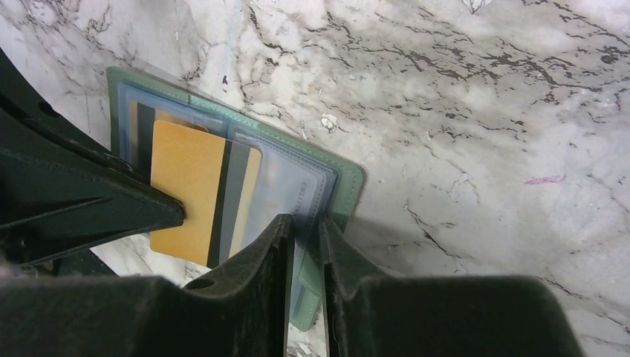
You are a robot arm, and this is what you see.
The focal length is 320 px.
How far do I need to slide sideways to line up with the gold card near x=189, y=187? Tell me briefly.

For the gold card near x=189, y=187: 6.4cm left.

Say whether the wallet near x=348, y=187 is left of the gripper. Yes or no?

No.

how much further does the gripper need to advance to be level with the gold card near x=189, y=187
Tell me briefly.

2.7cm.

